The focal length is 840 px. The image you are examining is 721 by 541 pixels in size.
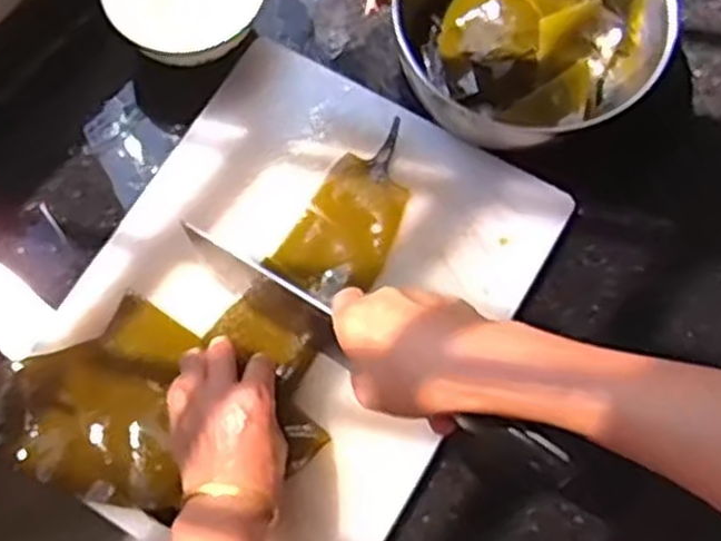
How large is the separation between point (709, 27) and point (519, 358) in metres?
0.476

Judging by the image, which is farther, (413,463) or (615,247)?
(615,247)

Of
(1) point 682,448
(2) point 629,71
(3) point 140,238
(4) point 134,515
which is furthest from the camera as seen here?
(2) point 629,71

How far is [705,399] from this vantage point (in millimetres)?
385

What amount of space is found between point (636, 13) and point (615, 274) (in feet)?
0.682

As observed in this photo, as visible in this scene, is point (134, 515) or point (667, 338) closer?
point (134, 515)

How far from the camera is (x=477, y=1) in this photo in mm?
719

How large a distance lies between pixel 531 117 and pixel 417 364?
0.342 meters

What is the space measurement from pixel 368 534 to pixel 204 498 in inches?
5.43

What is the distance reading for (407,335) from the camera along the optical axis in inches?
17.52

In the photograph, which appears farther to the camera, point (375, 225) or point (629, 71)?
point (629, 71)

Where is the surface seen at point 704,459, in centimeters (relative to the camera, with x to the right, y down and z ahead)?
(15.1, 8.4, 38.8)

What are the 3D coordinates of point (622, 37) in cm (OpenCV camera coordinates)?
(20.4, -18.3, 70.2)

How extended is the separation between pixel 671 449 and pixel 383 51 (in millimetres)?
449

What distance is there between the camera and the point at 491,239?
664 millimetres

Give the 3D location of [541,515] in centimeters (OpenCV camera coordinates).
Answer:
(12.8, 17.6, 61.5)

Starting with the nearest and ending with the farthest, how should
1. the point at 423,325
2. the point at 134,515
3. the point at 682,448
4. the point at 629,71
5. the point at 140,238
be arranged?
the point at 682,448 → the point at 423,325 → the point at 134,515 → the point at 140,238 → the point at 629,71

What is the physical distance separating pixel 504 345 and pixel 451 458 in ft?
0.718

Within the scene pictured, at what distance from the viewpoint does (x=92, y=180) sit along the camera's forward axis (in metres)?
0.673

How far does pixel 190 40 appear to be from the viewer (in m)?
0.650

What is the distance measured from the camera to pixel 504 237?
66.6 centimetres

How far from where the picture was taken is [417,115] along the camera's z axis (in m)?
0.686

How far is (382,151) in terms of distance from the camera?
2.198 ft
